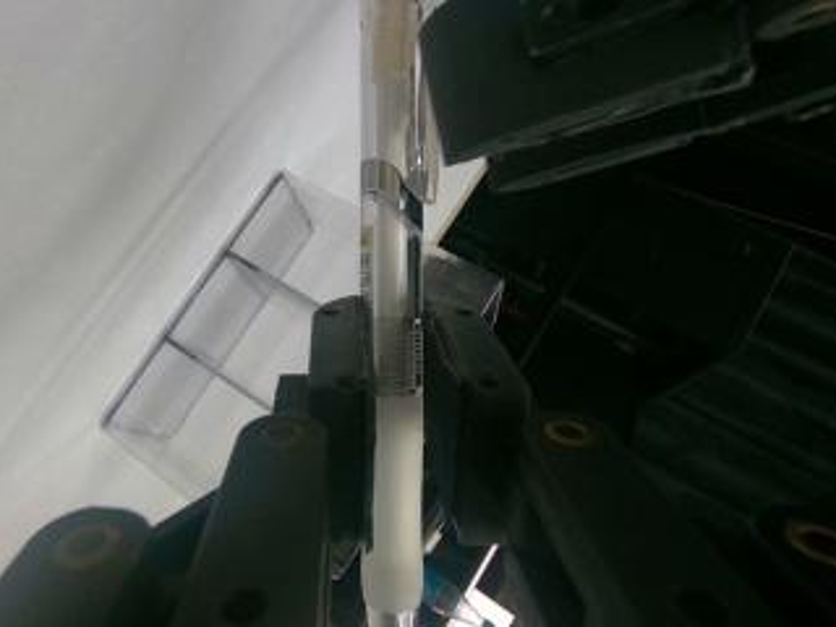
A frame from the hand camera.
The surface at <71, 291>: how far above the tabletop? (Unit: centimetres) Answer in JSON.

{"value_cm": 0.0}

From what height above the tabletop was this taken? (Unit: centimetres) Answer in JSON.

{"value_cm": 12.0}

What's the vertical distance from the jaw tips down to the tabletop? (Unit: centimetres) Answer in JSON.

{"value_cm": 9.7}

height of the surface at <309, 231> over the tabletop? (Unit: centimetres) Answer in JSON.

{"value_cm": 2.7}

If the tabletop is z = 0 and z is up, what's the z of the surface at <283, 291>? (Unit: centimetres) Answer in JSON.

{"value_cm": 3.2}

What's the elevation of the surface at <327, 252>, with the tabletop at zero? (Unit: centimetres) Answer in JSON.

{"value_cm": 3.9}

